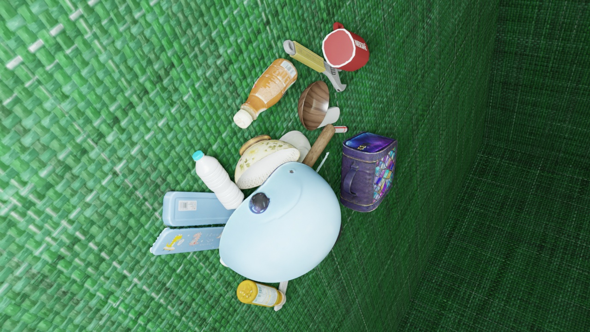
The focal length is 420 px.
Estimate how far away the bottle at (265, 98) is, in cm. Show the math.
Edges: (292, 63), (236, 125)
Physical size ≈ 16.3 cm
Size in the image = sqrt((292 - 236)^2 + (125 - 63)^2) = 84 px
Depth = focal length * physical size / size in the image = 420 * 16.3 / 84 = 81.5 cm
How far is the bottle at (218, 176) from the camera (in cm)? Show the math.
Edges: (195, 151), (238, 206)
Physical size ≈ 12.8 cm
Size in the image = sqrt((238 - 195)^2 + (206 - 151)^2) = 70 px
Depth = focal length * physical size / size in the image = 420 * 12.8 / 70 = 76.8 cm
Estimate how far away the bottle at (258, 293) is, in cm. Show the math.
Edges: (236, 290), (285, 297)
Physical size ≈ 12.3 cm
Size in the image = sqrt((285 - 236)^2 + (297 - 290)^2) = 49 px
Depth = focal length * physical size / size in the image = 420 * 12.3 / 49 = 105.4 cm
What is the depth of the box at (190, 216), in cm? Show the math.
Edges: (149, 251), (233, 210)
Physical size ≈ 17.6 cm
Size in the image = sqrt((233 - 149)^2 + (251 - 210)^2) = 93 px
Depth = focal length * physical size / size in the image = 420 * 17.6 / 93 = 79.5 cm
